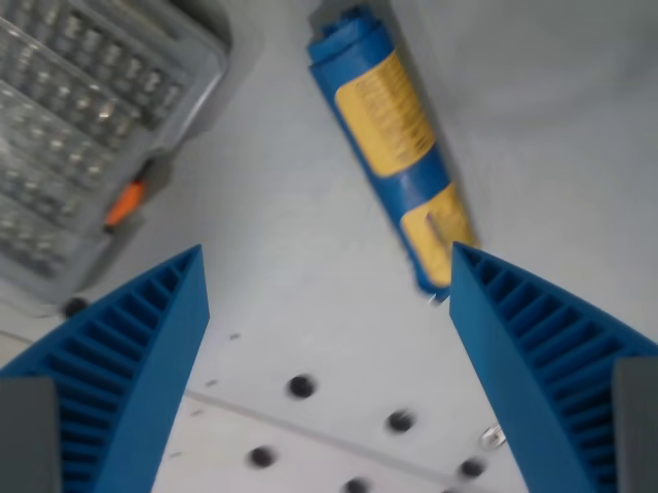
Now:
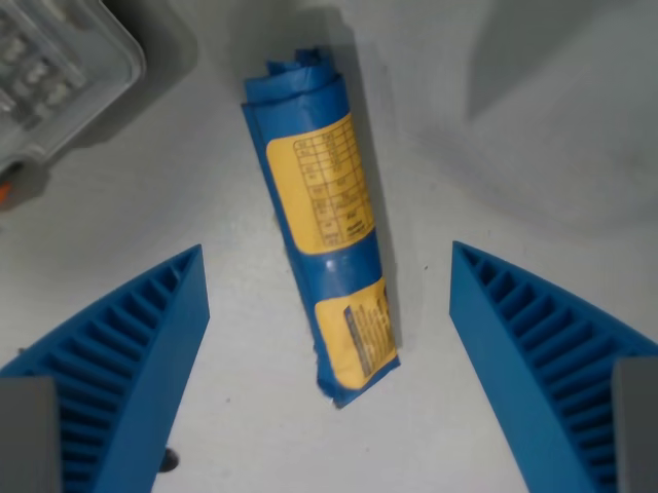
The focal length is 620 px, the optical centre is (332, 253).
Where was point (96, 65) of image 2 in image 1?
[193, 65]
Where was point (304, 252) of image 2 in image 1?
[381, 175]
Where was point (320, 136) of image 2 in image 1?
[375, 74]
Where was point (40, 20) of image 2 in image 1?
[146, 40]
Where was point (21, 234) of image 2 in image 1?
[161, 218]
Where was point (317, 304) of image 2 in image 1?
[401, 218]
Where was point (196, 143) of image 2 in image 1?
[278, 110]
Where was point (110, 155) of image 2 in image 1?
[215, 137]
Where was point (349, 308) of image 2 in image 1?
[429, 214]
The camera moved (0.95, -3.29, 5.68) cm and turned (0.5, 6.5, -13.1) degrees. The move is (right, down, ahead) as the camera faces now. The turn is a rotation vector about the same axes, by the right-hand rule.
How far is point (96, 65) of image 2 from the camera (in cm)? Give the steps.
Match in image 1: (193, 65)
Lens distortion: small
With the camera's turn undone = (193, 65) rotated by (-0.5, -6.5, 13.1) degrees = (166, 30)
Shift in x = 166 - 96 = 70 px
Pixels from centre = 166 - 332 = -166 px
Depth = (focal length * move right - pixels from centre * move ahead) / shift = (620 * 0.95 - (-166) * 5.68) / 70 = (589 - (-942.88)) / 70 = 1531.88 / 70 = 21.9 cm
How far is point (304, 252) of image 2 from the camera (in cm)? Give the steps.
Match in image 1: (381, 175)
Lens distortion: small
With the camera's turn undone = (381, 175) rotated by (-0.5, -6.5, 13.1) degrees = (327, 186)
Shift in y = 186 - 252 = -66 px
Pixels from centre = 186 - 253 = -67 px
Depth = (focal length * move down - pixels from centre * move ahead) / shift = (620 * (-3.29) - (-67) * 5.68) / (-66) = (-2039.8 - (-380.56)) / (-66) = -1659.24 / (-66) = 25.1 cm
